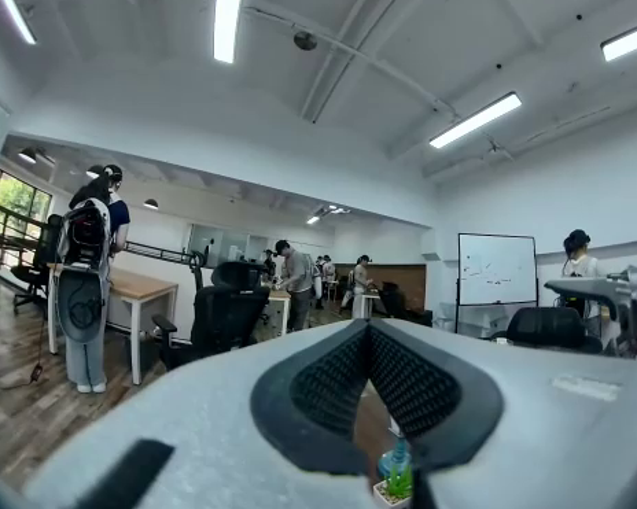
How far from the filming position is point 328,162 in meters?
2.896

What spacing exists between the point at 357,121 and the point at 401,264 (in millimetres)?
3265

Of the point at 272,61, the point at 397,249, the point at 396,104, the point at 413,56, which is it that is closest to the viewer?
the point at 413,56

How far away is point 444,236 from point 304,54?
366.5 cm

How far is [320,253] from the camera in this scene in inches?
215.33

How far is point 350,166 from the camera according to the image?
3009mm

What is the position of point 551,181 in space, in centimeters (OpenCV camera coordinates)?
(302.2, -85.2, 154.7)

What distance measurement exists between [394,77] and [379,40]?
0.582 m

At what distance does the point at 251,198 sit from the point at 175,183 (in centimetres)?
206.3

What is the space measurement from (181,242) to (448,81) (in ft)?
21.582

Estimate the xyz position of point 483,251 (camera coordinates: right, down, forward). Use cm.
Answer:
(197.2, 3.1, 200.9)

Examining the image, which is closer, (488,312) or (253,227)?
(488,312)

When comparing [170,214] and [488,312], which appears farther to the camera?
[170,214]

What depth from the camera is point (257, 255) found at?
5.391 metres

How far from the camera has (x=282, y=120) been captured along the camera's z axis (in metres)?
2.655

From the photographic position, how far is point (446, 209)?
3.331 meters

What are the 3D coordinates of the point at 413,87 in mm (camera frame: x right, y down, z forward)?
(869, -1617, 1448)

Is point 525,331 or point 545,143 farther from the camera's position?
point 545,143

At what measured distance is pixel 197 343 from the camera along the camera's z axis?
3.536 feet

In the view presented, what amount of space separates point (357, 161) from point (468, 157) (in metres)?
1.845

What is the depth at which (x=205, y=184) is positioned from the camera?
15.150 ft

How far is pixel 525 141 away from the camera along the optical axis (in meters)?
1.660

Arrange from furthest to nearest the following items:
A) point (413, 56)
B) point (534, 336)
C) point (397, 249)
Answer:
point (397, 249), point (413, 56), point (534, 336)
